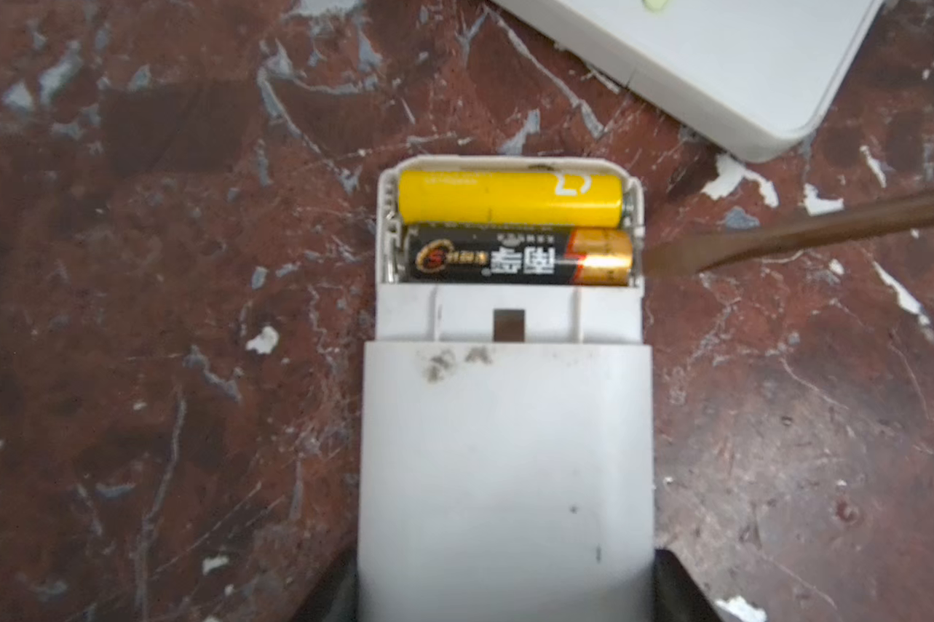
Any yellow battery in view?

yes

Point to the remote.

(504, 473)

